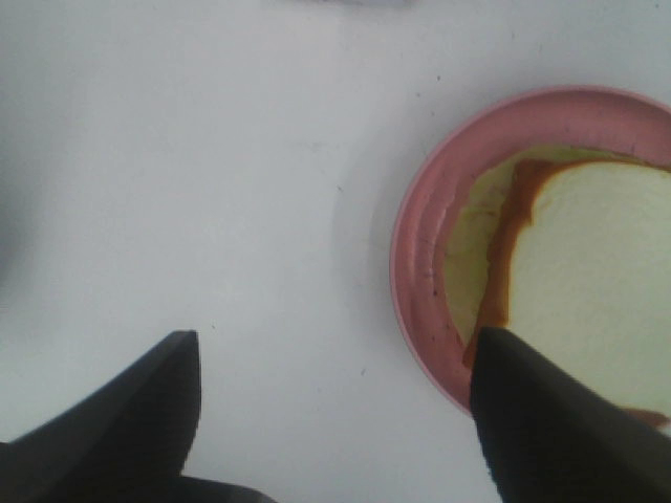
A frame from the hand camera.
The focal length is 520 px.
Prompt: Point (x=128, y=387) nearer to the lens than point (x=646, y=227)?
Response: yes

Prompt: Point (x=177, y=322) nearer to the lens than point (x=564, y=243)?
Response: no

Prompt: Point (x=665, y=307) nearer to the lens than point (x=208, y=469)?
Response: yes

Prompt: Give the depth of point (x=484, y=228) relative to the camera.
Response: 30.1 cm

Prompt: What's the 3D distance point (x=128, y=387) to point (x=665, y=307)?
Response: 28.4 cm

